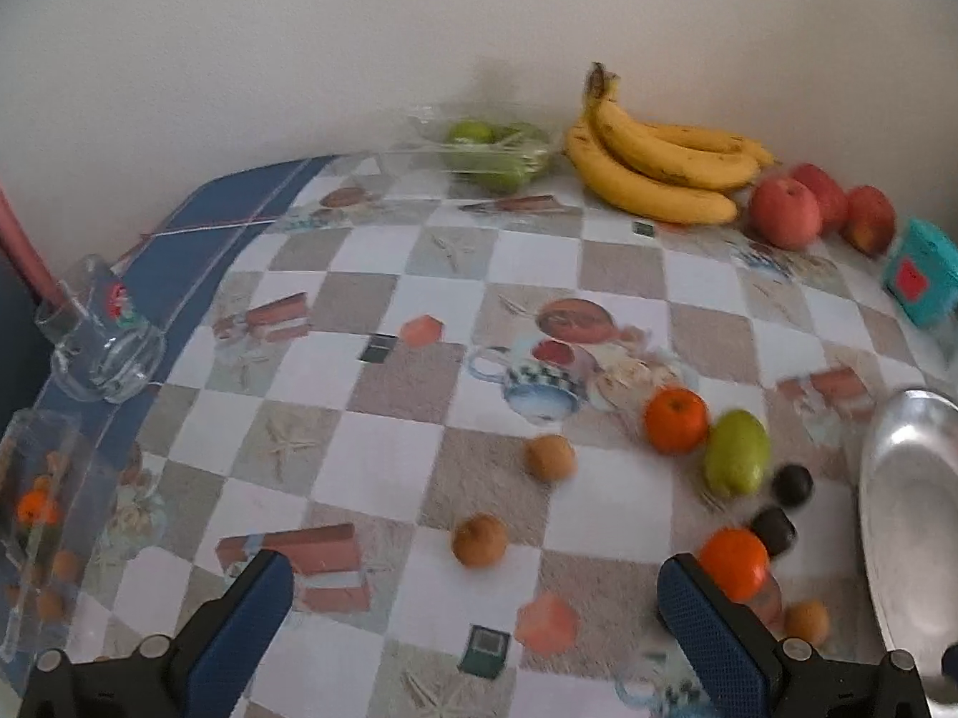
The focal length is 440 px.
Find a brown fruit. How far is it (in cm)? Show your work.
Location: (481, 535)
Endpoints: (451, 540), (507, 540)
Span in the image = 507 − 451 = 56 px
Real span ≈ 2.6 cm
Depth = focal length × real span ÷ span in the image = 440 × 2.6 ÷ 56 = 20.4 cm
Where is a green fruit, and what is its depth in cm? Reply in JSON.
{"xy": [735, 462], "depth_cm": 19.1}
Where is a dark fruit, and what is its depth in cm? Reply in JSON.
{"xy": [771, 523], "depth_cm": 18.2}
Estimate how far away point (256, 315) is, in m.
0.325
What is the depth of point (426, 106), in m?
0.410
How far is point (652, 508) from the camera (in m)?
0.217
